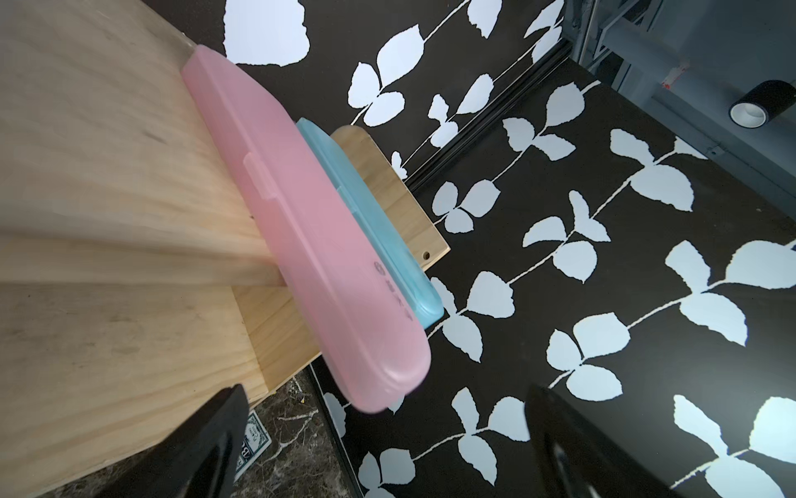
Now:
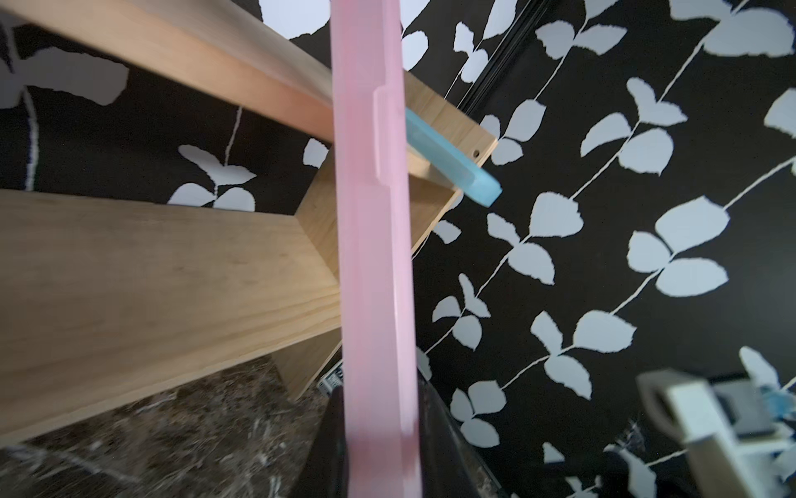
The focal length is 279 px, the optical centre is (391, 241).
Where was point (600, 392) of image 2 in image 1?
[503, 479]
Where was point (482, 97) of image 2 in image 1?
[447, 163]
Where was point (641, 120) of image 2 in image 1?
[575, 229]
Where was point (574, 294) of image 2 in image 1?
[496, 376]
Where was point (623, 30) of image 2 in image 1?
[573, 146]
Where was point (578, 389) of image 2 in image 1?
[484, 473]
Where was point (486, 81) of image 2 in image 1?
[453, 150]
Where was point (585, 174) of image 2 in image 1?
[523, 264]
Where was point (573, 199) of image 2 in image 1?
[510, 285]
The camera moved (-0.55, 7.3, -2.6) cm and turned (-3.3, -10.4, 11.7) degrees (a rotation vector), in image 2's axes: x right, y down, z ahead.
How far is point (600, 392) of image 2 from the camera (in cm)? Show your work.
Same point in image 1: (503, 479)
Lens distortion: small, but non-square pixels can throw off triangulation
Depth ≈ 55.9 cm
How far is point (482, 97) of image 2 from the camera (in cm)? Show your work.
Same point in image 1: (447, 163)
Lens distortion: small, but non-square pixels can throw off triangulation
Depth ≈ 71.5 cm
